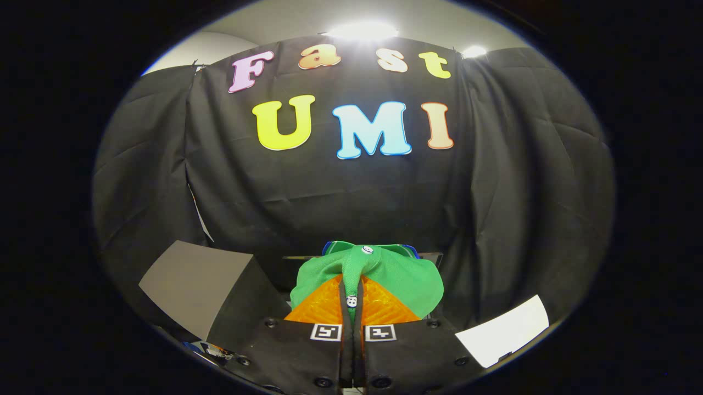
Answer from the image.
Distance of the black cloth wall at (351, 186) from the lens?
Close to 87.8 centimetres.
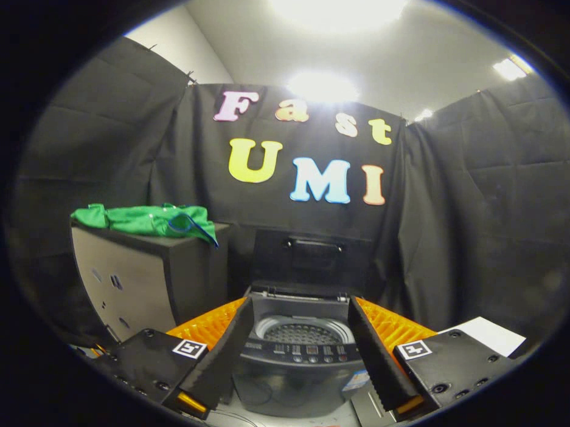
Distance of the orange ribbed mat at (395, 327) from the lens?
Close to 8.3 centimetres.
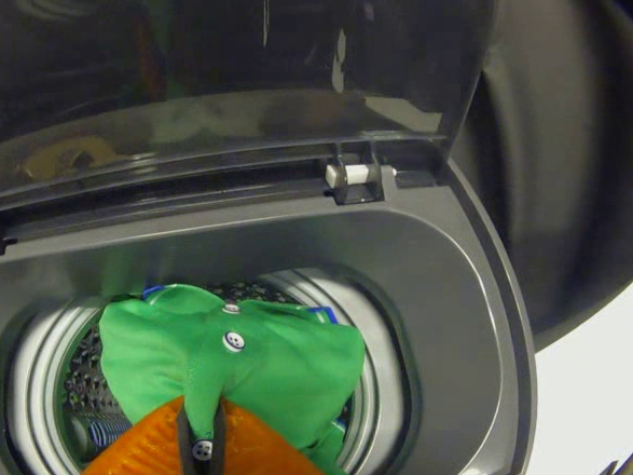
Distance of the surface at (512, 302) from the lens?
Close to 15.9 centimetres.
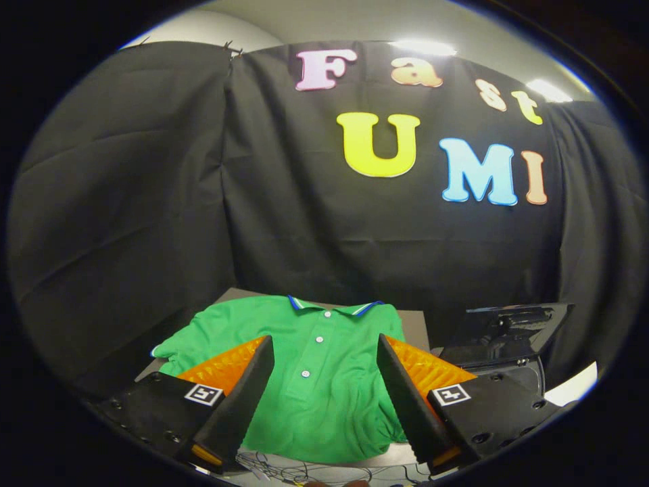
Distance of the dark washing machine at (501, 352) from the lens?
Close to 32.3 centimetres.
